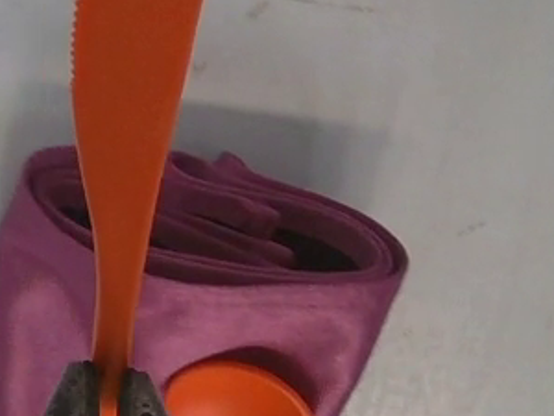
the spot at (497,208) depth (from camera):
0.231 meters.
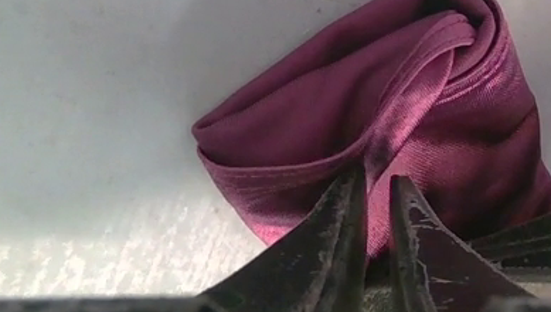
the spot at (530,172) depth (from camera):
0.193 meters.
